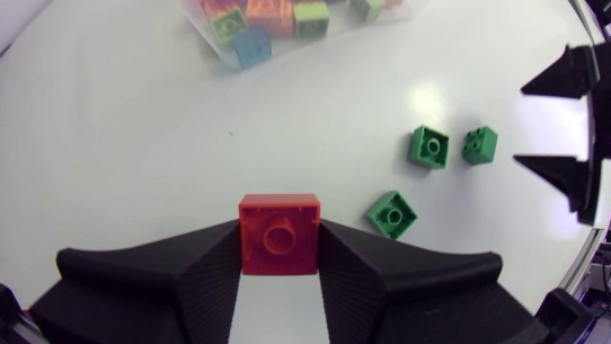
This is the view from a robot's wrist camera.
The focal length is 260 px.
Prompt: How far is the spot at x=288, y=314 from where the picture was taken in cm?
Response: 21.0 cm

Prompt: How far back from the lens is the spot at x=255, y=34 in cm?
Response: 17.8 cm

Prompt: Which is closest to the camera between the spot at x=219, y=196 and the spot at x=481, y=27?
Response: the spot at x=219, y=196

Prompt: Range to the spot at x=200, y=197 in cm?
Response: 21.4 cm

